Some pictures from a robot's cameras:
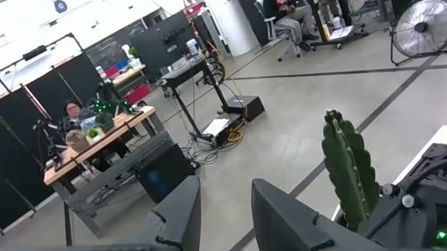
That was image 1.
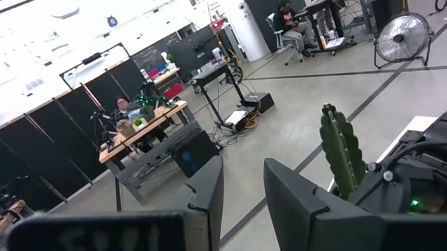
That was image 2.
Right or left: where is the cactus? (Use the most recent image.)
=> right
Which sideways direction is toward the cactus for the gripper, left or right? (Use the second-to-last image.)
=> right
